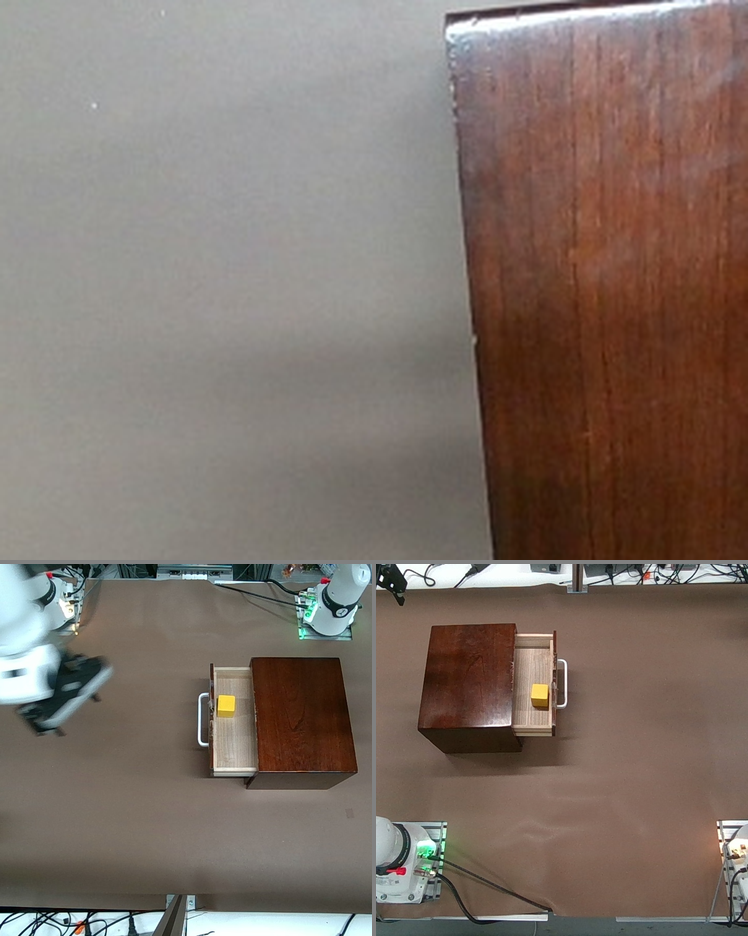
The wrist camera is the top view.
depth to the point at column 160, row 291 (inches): 22.8
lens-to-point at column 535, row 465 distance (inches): 14.2
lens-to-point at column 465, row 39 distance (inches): 13.3
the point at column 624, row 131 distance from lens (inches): 13.3
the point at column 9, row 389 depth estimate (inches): 23.5
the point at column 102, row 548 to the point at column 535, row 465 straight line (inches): 13.5
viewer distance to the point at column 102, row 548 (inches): 24.0
